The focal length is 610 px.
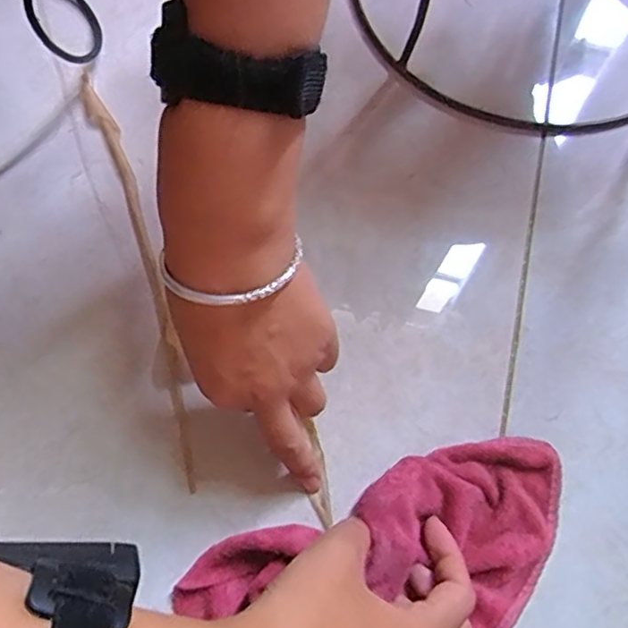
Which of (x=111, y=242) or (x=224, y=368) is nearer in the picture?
(x=224, y=368)

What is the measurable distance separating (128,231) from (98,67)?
0.428ft

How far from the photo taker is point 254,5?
0.643ft

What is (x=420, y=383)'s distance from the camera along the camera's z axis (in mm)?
365

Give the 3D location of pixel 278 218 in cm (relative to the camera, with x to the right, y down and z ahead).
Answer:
(-1.4, -3.8, 23.9)

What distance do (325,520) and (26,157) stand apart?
298mm

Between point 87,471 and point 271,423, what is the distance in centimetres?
12.5

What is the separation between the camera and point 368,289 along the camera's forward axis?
0.385 meters

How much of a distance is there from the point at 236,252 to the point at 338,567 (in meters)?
0.144

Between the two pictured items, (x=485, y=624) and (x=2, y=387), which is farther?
(x=2, y=387)

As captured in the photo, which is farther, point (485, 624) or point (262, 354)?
point (485, 624)

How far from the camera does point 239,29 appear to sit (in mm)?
200

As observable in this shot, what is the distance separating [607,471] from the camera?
1.149 feet

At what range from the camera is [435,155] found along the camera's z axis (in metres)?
0.411

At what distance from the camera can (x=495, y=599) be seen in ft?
1.068

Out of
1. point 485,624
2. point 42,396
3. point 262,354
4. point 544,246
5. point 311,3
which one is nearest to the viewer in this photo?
point 311,3

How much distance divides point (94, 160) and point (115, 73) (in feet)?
0.227

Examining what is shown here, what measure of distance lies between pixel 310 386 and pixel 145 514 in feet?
0.412

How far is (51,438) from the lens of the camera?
0.349 m

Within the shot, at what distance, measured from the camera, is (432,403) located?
0.360 metres

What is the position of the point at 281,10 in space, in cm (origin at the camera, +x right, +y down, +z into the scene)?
(-1.1, -10.1, 19.7)

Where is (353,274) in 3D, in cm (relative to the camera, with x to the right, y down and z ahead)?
(2.5, -2.6, 38.8)

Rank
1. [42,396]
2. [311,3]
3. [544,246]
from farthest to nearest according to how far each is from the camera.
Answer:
[544,246]
[42,396]
[311,3]
